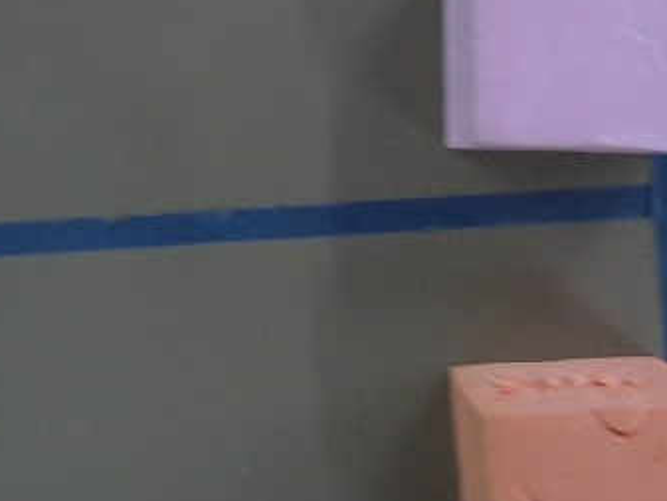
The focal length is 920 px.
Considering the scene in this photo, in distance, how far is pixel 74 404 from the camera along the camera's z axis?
275 millimetres

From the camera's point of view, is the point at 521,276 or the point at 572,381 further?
the point at 521,276

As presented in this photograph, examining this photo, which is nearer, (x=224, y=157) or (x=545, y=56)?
(x=545, y=56)

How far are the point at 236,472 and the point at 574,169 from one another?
133 millimetres

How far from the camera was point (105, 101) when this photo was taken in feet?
0.87

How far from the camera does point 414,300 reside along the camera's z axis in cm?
27.2

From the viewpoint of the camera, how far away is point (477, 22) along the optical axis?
0.676ft

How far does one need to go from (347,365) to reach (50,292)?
0.09 meters

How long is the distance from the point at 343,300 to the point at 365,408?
33 millimetres

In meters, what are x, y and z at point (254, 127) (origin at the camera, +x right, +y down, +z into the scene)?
(-0.023, -0.036, 0.267)

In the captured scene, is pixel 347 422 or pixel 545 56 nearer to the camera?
pixel 545 56

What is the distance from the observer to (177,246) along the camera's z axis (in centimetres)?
27.0

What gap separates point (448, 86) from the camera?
0.857ft

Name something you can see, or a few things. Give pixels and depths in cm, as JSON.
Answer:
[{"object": "pink block", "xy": [594, 12], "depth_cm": 20.7}]

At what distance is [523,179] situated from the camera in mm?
269

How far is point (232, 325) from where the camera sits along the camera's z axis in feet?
0.90

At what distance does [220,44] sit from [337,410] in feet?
0.37

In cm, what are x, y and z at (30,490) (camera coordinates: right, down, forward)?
(-8.8, 6.9, 27.7)
